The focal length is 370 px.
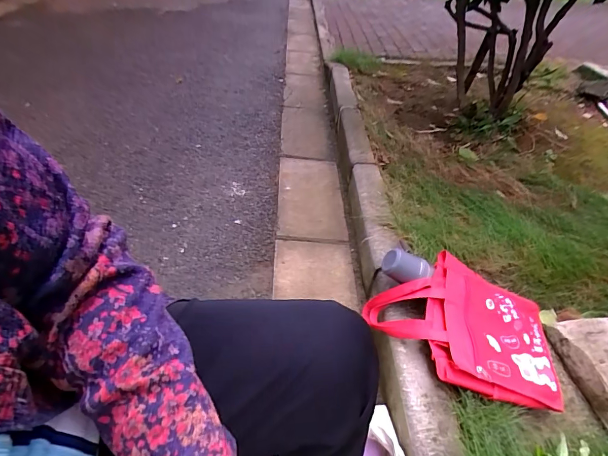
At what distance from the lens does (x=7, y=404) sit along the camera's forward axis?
0.19 metres

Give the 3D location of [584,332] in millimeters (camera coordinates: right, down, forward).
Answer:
(639, 238, 849)

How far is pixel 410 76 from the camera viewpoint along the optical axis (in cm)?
222.1

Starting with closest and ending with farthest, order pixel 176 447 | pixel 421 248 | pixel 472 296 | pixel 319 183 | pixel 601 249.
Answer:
pixel 176 447
pixel 472 296
pixel 421 248
pixel 601 249
pixel 319 183

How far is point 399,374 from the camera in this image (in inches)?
29.06

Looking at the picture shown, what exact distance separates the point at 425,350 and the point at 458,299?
0.13 meters

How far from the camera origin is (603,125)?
1.87 m

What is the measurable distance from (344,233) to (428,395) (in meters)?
0.63

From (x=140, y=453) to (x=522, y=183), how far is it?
4.809ft

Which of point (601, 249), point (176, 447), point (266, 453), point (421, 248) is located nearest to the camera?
point (176, 447)

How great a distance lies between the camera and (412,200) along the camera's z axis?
1199 mm

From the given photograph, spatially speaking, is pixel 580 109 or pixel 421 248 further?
pixel 580 109

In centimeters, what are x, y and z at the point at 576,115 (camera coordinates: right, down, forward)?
(141.0, -58.0, 193.2)

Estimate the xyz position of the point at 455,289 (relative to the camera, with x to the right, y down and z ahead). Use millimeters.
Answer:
(323, 132, 798)

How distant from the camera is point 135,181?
1.36 m

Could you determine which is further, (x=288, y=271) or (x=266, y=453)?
(x=288, y=271)

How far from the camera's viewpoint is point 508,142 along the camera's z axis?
1584mm

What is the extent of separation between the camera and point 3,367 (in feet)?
0.61

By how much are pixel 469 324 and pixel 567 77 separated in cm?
213.6

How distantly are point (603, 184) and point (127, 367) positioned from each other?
174.3 cm

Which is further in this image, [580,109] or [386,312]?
[580,109]

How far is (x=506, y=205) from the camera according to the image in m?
1.21

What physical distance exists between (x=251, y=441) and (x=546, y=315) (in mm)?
904
